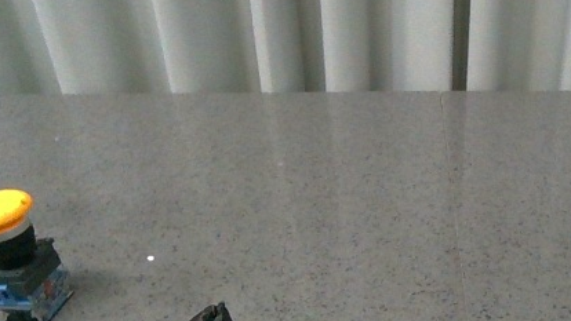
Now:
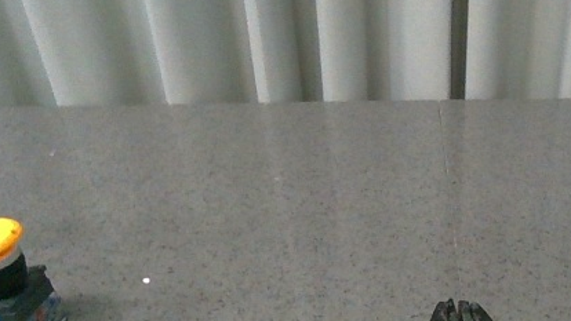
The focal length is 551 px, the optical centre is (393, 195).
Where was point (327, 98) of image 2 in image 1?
[330, 88]
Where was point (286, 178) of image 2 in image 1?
[289, 163]
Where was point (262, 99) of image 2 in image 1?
[265, 89]
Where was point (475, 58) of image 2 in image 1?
[476, 50]
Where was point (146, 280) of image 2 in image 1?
[151, 257]
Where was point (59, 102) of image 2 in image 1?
[64, 90]
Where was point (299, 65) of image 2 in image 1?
[303, 56]
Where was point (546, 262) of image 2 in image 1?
[546, 244]
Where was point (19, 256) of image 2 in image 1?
[29, 227]
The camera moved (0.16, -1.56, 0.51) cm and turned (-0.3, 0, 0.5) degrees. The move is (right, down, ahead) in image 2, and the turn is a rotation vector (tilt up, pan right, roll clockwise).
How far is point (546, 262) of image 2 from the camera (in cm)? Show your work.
Match in image 1: (546, 244)
Lens distortion: small
Without the rotation = (546, 244) rotated by (0.3, 0, -0.5) degrees = (546, 240)
Shift in y = 240 − 262 = -22 px
Pixels from centre = 240 − 195 = 45 px
Depth = (focal length × move down − pixels from centre × move ahead) / shift = (551 × (-1.56) − 45 × 0.51) / (-22) = (-859.56 − 22.95) / (-22) = -882.51 / (-22) = 40.1 cm
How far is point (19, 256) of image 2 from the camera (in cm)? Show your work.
Match in image 1: (29, 227)
Lens distortion: small
Without the rotation = (29, 227) rotated by (0.3, 0, -0.5) degrees = (29, 227)
Shift in y = 227 − 256 = -29 px
Pixels from centre = 227 − 195 = 32 px
Depth = (focal length × move down − pixels from centre × move ahead) / shift = (551 × (-1.56) − 32 × 0.51) / (-29) = (-859.56 − 16.32) / (-29) = -875.88 / (-29) = 30.2 cm
